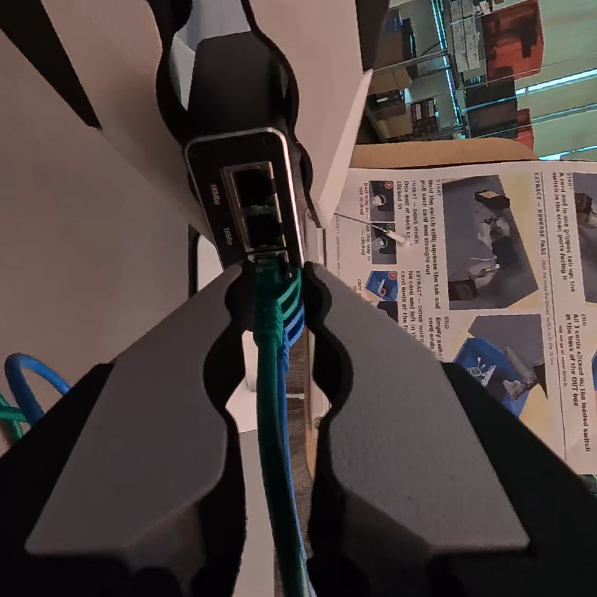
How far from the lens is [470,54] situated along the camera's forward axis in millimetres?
3259

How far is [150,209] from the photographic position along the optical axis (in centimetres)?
45.9

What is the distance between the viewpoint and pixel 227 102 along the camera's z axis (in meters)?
0.138

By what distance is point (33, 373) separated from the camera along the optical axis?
32.4 centimetres

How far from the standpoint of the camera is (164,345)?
101 millimetres

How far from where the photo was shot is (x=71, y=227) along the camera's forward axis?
37.0cm

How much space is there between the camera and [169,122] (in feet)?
0.461

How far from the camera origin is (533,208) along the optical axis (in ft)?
1.517
